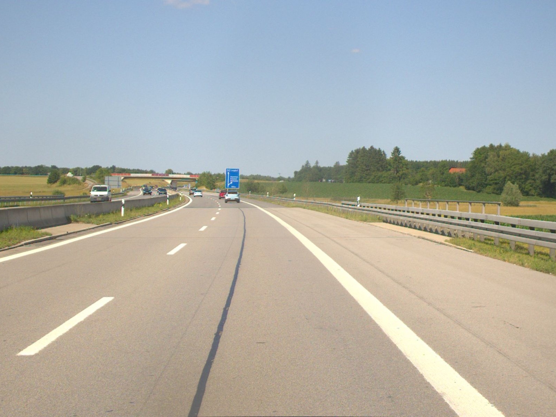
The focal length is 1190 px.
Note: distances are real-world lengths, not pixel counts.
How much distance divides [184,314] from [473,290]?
5.50 metres

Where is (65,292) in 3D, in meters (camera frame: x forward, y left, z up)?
(17.88, 3.18, -1.25)

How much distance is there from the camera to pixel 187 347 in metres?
11.6

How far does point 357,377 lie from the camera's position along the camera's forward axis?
9749mm

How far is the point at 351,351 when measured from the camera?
11.4 m

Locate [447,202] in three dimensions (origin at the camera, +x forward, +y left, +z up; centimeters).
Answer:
(4671, -667, 23)

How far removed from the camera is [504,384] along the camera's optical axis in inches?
372

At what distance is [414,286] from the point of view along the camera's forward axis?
1908 cm

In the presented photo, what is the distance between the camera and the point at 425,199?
2117 inches

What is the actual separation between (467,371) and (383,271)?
1227 cm

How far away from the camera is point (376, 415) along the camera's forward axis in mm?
8131

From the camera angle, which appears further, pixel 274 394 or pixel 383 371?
pixel 383 371

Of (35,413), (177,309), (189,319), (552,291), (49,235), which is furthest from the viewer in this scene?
(49,235)

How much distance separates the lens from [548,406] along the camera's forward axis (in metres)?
8.49

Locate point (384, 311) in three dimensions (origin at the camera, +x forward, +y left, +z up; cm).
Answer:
(1495, -134, -129)

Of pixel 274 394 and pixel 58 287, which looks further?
pixel 58 287

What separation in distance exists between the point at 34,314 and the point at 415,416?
7.68 metres

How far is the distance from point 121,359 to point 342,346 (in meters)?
2.25

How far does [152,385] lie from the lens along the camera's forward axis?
30.8 ft

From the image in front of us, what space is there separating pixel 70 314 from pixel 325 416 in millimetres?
7219

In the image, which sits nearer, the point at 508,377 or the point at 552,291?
the point at 508,377

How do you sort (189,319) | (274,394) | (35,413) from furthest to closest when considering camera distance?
(189,319), (274,394), (35,413)

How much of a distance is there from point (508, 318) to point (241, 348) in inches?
166
